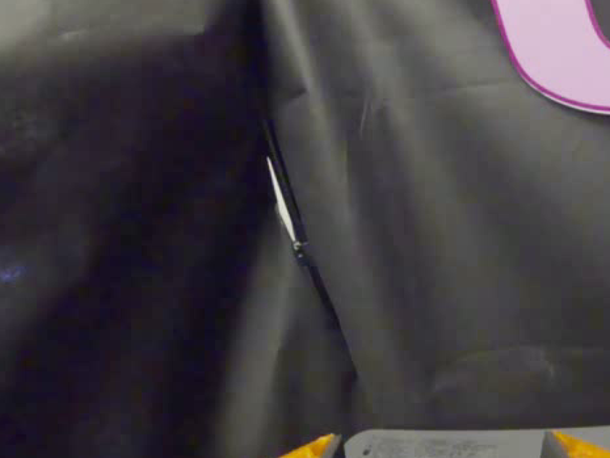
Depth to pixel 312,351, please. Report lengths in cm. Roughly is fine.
33 centimetres
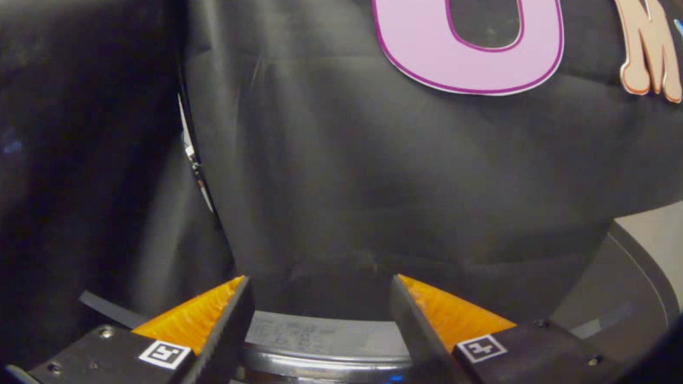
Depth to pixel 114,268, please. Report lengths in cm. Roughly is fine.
24 centimetres
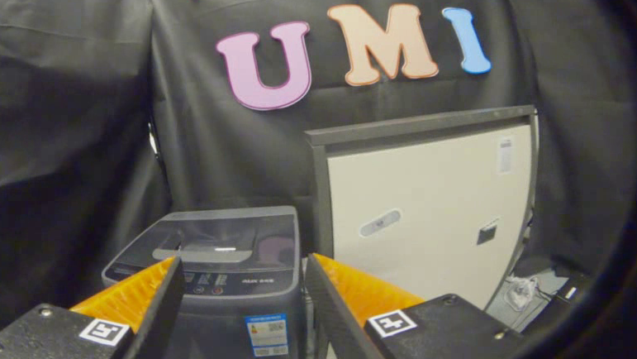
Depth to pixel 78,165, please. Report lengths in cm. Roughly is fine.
27 centimetres
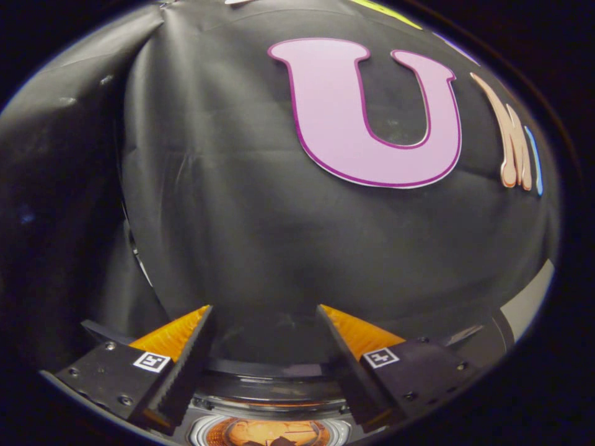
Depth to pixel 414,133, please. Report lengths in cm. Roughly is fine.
23 centimetres
